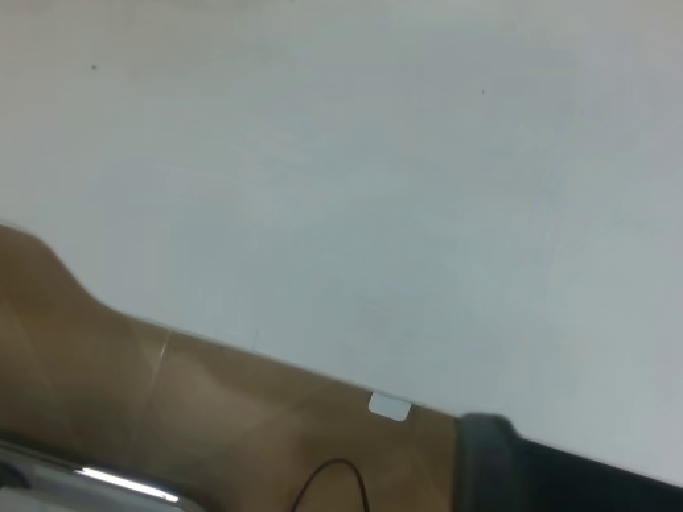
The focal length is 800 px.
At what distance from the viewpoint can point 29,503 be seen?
0.809m

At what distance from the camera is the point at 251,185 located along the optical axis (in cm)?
39.2

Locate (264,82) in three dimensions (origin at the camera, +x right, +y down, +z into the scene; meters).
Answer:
(-0.038, -0.087, 0.401)

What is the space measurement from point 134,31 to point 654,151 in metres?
0.267

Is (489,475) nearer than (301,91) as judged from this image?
Yes

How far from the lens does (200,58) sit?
0.399m

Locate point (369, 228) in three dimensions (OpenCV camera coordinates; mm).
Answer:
(14, -13, 394)

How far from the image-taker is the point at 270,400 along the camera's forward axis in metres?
1.049

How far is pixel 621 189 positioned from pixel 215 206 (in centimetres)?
20.2

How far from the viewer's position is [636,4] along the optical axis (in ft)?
1.408

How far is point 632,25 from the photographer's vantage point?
427 mm

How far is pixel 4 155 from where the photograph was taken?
38.1 centimetres

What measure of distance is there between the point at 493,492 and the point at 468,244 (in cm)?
30.4

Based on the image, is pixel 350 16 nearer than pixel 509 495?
No

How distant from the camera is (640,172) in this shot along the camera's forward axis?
41.4cm

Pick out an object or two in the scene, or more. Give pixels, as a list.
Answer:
- thin cable (341, 461)

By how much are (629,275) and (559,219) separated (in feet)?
0.142
